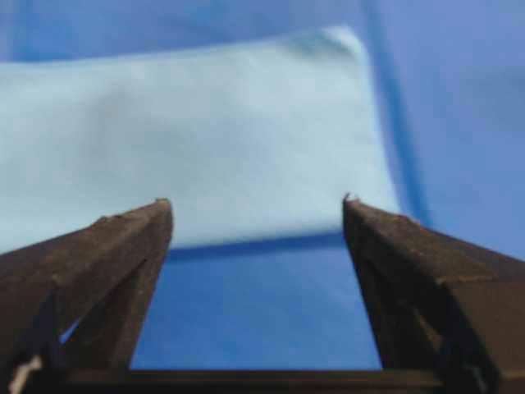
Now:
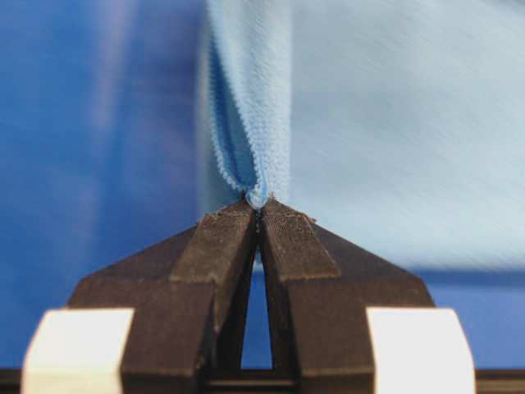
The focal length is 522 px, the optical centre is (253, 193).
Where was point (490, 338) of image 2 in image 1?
[267, 279]
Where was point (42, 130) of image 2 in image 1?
out of view
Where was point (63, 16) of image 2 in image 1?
out of view
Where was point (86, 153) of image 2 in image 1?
out of view
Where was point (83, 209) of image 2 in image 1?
out of view
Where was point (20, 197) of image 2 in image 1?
out of view
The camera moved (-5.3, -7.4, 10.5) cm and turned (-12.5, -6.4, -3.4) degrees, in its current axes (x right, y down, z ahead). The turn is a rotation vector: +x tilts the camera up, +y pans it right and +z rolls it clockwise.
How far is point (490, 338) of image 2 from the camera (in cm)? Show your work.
Same point in image 1: (267, 279)
Lens distortion: small
With the camera's turn undone = (267, 279) rotated by (12.5, 6.4, 3.4) degrees = (324, 167)
Disparity in y = 167 - 338 = -171 px
Pixels from centre = 167 - 193 = -26 px
Depth = (focal length * move down - pixels from centre * move ahead) / disparity = (522 * (-7.4) - (-26) * 10.5) / (-171) = (-3862.8 - (-273)) / (-171) = -3589.8 / (-171) = 21.0 cm
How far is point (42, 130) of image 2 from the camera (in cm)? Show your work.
Same point in image 1: out of view, so can't triangulate
Estimated depth ≈ 27.1 cm
